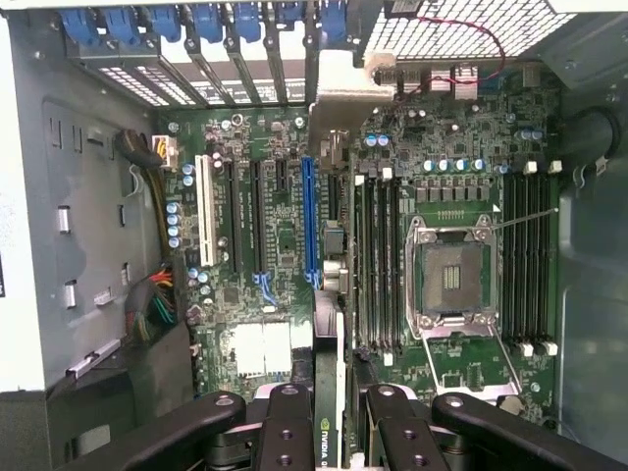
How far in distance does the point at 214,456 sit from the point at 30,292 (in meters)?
0.131

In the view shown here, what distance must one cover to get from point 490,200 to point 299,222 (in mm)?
157

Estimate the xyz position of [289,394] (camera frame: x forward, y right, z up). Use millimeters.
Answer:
(105, -6, -42)

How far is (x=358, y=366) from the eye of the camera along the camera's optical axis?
133 millimetres

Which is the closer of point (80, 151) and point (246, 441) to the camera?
point (246, 441)

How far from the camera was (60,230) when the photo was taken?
0.621 feet

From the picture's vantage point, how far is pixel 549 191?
1.021ft

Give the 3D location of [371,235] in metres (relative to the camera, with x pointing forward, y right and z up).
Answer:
(0.314, 0.047, 0.004)

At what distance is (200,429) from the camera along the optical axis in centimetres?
8.7

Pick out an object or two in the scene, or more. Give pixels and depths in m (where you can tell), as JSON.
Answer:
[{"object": "gpu", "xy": [326, 443]}, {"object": "green motherboard", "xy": [276, 226], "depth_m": 0.313}]

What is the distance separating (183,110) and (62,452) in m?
0.239

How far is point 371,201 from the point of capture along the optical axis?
0.311 metres

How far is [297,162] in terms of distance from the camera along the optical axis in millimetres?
310

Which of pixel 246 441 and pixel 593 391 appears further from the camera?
pixel 593 391

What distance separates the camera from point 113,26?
18.3 cm

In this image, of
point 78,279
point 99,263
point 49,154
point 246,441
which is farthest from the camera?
point 99,263

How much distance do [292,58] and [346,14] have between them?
0.038 meters

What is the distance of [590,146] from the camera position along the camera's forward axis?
0.919 feet
